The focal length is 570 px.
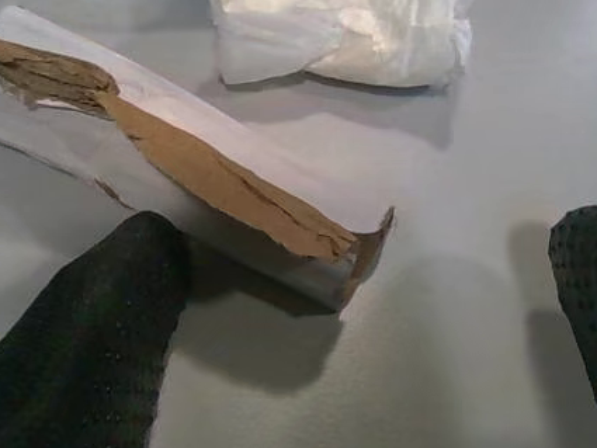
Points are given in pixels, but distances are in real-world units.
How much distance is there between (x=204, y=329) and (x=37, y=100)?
51 mm

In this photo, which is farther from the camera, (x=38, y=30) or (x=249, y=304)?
(x=38, y=30)

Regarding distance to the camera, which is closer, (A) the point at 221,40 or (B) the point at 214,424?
(B) the point at 214,424

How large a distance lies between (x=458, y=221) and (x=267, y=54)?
0.058 meters

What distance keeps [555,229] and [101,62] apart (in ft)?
0.305

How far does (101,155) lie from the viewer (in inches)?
4.10

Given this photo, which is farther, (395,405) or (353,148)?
(353,148)

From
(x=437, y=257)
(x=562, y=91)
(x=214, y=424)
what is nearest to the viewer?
(x=214, y=424)

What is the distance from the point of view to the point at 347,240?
89mm

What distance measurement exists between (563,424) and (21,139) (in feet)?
0.366

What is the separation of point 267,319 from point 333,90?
6.5 centimetres

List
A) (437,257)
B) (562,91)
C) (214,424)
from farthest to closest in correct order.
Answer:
(562,91)
(437,257)
(214,424)

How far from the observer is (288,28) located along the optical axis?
0.129 m

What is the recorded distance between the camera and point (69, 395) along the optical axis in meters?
0.063

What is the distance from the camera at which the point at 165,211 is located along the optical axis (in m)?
0.104

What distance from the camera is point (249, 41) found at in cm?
13.0

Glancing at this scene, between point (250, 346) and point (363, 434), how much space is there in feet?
0.076

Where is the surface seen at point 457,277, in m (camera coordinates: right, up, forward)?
(0.030, -0.010, 0.108)

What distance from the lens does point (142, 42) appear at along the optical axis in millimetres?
146

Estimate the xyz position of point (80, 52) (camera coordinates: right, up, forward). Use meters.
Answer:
(-0.046, 0.036, 0.120)

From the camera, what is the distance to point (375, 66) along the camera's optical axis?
0.132 metres

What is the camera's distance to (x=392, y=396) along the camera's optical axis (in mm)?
93

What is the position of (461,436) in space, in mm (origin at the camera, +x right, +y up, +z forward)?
(26, -33, 90)
